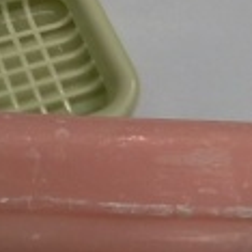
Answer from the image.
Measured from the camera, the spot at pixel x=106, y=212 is 3.1 in away.
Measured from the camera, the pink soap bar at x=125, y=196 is 3.1 in away.
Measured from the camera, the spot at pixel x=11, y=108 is 7.1 in away.
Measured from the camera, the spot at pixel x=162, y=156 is 3.2 in away.
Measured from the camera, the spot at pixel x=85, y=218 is 3.0 in away.
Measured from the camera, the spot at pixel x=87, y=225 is 3.0 in away.
